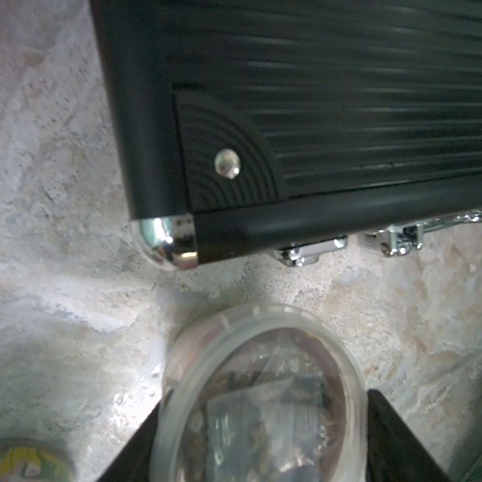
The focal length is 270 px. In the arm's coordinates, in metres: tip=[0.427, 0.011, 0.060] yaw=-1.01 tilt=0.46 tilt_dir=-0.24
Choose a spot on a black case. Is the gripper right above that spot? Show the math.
Black case: at (389, 113)
Spot straight below the gripper: (235, 334)
Error right in the image ≈ 0.040 m
Error up in the image ≈ 0.092 m
Image right, in the arm's axes = (cos(yaw), sin(yaw)) = (cos(-1.01), sin(-1.01)) = (0.532, -0.847)
Image up, in the arm's axes = (-sin(yaw), cos(yaw)) = (0.847, 0.532)
Move = error right × image right + error up × image up = 0.040 × (0.532, -0.847) + 0.092 × (0.847, 0.532) = (0.099, 0.015) m
New position = tip + move = (0.427, 0.011) + (0.099, 0.015) = (0.526, 0.026) m
Distance to move = √(0.099² + 0.015²) = 0.100 m
Lined up (within 0.02 m)? 0.100 ≥ 0.02, so no
